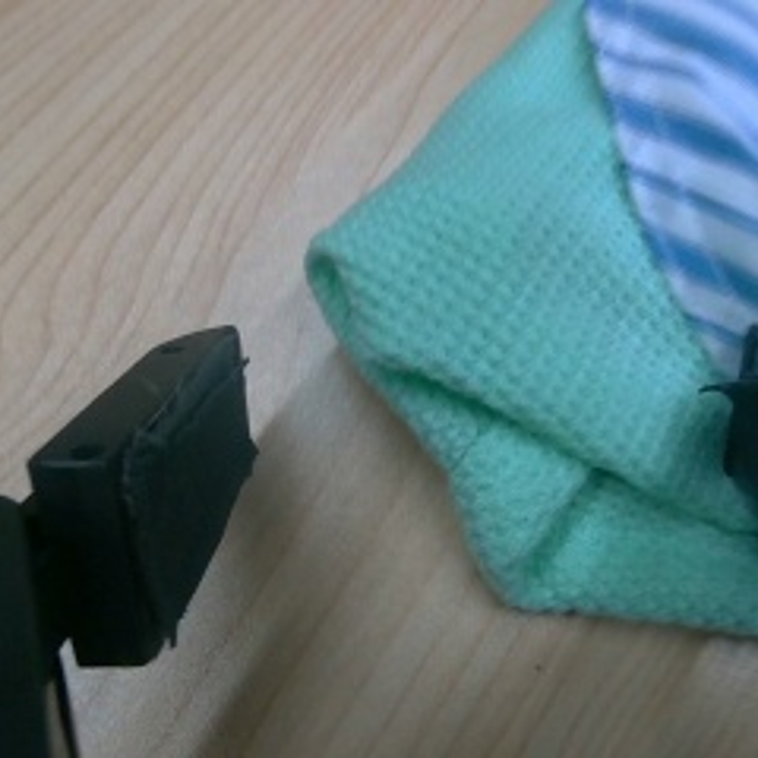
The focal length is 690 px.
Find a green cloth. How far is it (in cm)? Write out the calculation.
Pixel: (503, 317)
Endpoints: (425, 439), (686, 328)
Span in pixels = √((686 − 425)² + (439 − 328)²) = 284 px
True span ≈ 4.0 cm
Distance = focal length × true span / span in pixels = 690 × 4.0 / 284 = 9.7 cm
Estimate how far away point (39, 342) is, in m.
0.112
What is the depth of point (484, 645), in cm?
9.6
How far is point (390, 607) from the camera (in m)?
0.098
